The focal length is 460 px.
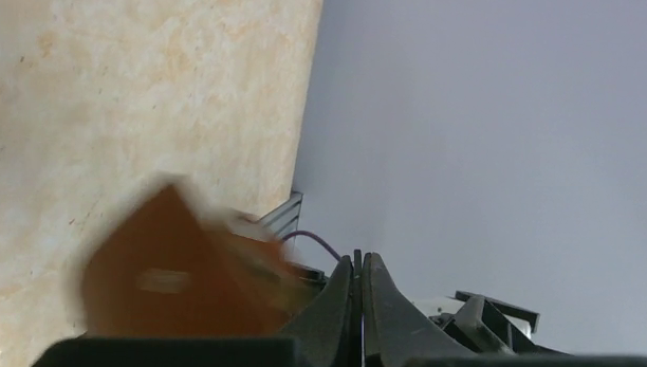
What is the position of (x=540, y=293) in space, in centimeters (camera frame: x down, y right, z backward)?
(19.5, 38.5, -77.0)

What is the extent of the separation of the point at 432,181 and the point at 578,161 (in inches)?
9.43

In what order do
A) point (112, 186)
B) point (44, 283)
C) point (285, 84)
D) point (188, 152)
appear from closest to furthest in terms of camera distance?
point (44, 283), point (112, 186), point (188, 152), point (285, 84)

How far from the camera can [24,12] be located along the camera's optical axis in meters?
0.253

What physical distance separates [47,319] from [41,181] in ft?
0.322

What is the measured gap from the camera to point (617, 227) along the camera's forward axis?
0.714 meters

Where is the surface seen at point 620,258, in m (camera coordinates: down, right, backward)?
(0.126, 0.500, -0.721)

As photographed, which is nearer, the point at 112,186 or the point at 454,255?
the point at 112,186

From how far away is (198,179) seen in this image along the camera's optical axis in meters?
0.475

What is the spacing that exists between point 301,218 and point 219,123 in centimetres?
41.1

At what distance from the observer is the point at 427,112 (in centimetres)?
76.9

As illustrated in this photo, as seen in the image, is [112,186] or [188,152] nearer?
[112,186]

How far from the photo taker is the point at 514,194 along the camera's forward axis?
0.752 metres

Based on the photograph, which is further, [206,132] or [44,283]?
[206,132]

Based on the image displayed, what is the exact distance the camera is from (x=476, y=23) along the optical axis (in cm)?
72.3

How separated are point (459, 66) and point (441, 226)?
27.6 centimetres

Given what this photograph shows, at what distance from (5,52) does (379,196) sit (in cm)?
63.8

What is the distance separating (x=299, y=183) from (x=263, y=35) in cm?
36.0

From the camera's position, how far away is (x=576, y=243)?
0.737 meters

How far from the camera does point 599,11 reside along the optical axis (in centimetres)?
67.0

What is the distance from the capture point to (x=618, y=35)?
668 millimetres

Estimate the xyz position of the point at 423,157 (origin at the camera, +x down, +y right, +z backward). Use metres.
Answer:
(-0.045, 0.175, -0.786)

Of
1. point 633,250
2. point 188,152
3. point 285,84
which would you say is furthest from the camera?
point 633,250
